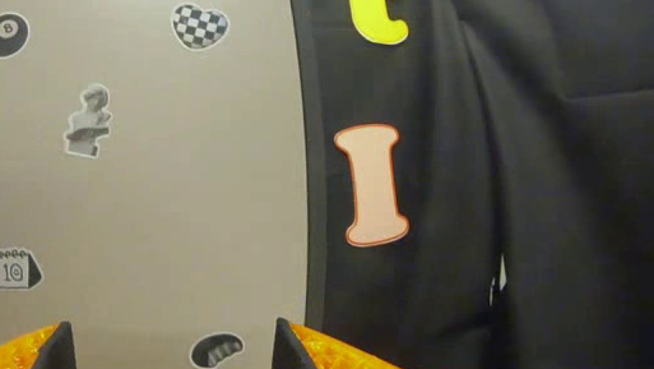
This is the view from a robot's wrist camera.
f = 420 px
Checking: how far is the surface at x=278, y=17 from the surface at x=508, y=164? A rough figure will do.
=> A straight line from the surface at x=278, y=17 to the surface at x=508, y=164 would be 674 mm long.
How far off is the surface at x=432, y=37 from whoever took this picture? A rough figure will do.
=> The distance between the lens and the surface at x=432, y=37 is 918 mm.
What's the camera depth reading for the surface at x=356, y=310? A rough figure will do.
=> From the look of it, the surface at x=356, y=310 is 1028 mm from the camera.
Estimate, in the real 3D scene, the distance from the surface at x=451, y=263 to the surface at x=432, y=37. A rough figure will do.
=> A straight line from the surface at x=451, y=263 to the surface at x=432, y=37 would be 578 mm long.
Range to the surface at x=138, y=106? A rough figure will do.
=> From where the picture was taken, the surface at x=138, y=106 is about 214 mm away.
